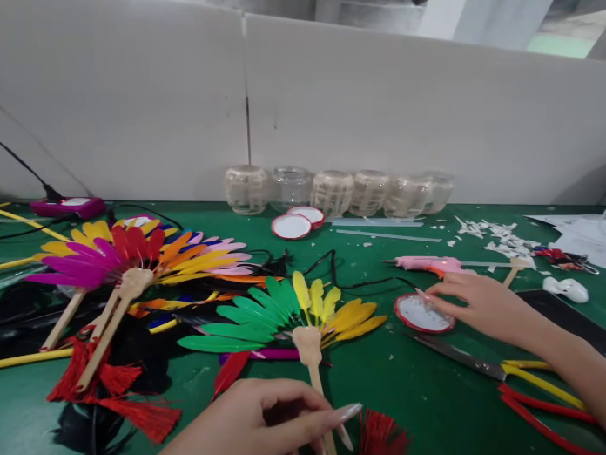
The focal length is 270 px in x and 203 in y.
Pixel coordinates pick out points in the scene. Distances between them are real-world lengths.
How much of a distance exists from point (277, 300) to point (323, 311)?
5.9 centimetres

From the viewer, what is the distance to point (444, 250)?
500 millimetres

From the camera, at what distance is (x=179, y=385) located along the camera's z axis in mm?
244

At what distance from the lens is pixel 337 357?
0.276 metres

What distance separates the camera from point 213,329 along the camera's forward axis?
29.1 centimetres

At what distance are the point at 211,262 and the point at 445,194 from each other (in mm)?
527

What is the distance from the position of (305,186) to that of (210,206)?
21.6 centimetres

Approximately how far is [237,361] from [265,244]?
24.7 centimetres

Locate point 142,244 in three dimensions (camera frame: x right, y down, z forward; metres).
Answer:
(-0.217, 0.031, 0.377)

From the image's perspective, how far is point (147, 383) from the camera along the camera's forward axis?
24.4 cm

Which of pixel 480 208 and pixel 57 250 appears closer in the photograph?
pixel 57 250

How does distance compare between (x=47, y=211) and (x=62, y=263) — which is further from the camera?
(x=47, y=211)

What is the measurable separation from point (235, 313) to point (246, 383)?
0.442ft

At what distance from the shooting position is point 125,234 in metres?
0.387

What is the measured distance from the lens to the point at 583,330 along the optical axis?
325mm

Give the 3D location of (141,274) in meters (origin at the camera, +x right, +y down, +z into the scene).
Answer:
(-0.193, 0.074, 0.330)

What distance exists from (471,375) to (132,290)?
0.380 meters

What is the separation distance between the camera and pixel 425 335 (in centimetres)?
30.4

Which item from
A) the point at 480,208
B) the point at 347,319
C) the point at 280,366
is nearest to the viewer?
the point at 280,366

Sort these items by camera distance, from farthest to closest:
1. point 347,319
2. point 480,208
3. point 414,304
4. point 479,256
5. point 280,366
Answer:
point 480,208 → point 479,256 → point 414,304 → point 347,319 → point 280,366

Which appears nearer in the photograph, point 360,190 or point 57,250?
point 57,250

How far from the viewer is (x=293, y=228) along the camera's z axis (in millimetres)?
500

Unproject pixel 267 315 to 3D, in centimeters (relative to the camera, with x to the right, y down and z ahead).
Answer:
(-4.0, 13.4, 30.9)
